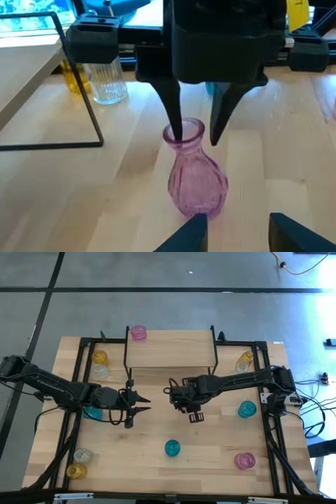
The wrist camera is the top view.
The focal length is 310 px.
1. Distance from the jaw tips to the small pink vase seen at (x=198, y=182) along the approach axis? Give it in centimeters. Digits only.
17.9
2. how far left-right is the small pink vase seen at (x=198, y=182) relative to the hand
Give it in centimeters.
2.0 to the left
